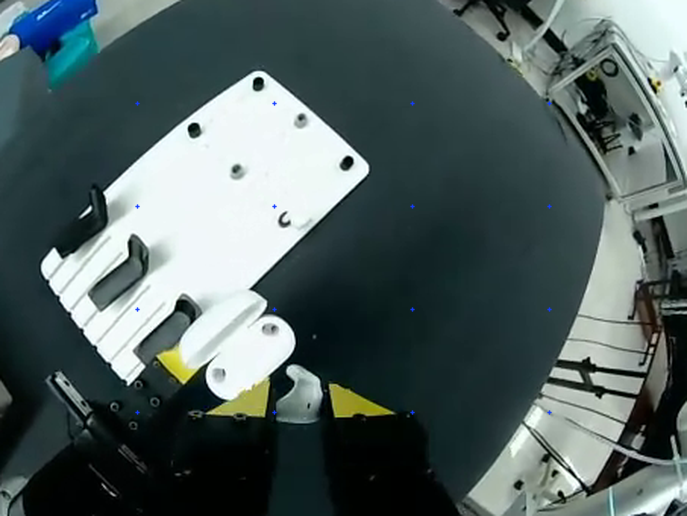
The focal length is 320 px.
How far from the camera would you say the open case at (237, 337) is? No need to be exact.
From where the picture was taken, the open case at (237, 337) is about 14 centimeters away.
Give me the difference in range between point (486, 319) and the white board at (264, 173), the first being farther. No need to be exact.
Point (486, 319) sits deeper in the scene than the white board at (264, 173), by 6 centimeters.
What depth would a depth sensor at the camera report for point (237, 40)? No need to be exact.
The estimated depth of point (237, 40) from the camera is 29 centimeters.
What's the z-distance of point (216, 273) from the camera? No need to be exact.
The depth of point (216, 273) is 25 centimeters.
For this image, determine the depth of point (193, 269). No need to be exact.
The distance between the lens and point (193, 269) is 24 centimeters.
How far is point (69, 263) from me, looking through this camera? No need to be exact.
The camera sees point (69, 263) at a depth of 21 centimeters.
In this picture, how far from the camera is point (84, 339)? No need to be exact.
From the viewpoint of this photo, point (84, 339) is 21 centimeters away.
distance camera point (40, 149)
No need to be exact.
Point (40, 149) sits 21 centimeters from the camera.
